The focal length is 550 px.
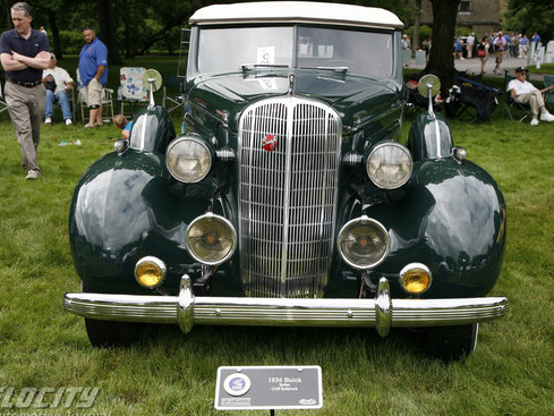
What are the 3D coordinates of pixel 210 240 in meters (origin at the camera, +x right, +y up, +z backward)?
(-0.35, -0.17, -2.87)

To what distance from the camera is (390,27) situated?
433cm

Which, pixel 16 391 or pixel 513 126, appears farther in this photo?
pixel 513 126

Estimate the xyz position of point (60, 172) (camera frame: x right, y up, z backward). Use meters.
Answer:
(-2.99, 0.48, -7.51)

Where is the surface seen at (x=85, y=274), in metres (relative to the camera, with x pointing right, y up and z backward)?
(-1.03, -0.36, -2.92)

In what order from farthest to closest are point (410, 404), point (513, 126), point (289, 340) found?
point (513, 126)
point (289, 340)
point (410, 404)

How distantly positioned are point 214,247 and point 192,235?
5.5 inches

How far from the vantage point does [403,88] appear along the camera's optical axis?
4335 millimetres

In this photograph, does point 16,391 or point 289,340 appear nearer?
point 16,391

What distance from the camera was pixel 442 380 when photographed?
3.06m

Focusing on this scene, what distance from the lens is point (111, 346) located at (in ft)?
10.9

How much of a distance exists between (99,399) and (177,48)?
47942mm

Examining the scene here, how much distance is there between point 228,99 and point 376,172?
1095 millimetres

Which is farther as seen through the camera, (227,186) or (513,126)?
(513,126)

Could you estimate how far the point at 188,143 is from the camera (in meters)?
3.03

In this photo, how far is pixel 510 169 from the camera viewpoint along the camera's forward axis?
326 inches

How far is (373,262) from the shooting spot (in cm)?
285

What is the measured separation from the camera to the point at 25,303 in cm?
385

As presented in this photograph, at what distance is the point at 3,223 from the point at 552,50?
31981mm

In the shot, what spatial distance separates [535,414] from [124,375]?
2.16 meters

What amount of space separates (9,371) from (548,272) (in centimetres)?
414

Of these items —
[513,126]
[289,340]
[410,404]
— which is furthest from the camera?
[513,126]

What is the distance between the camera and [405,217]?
3.10 meters
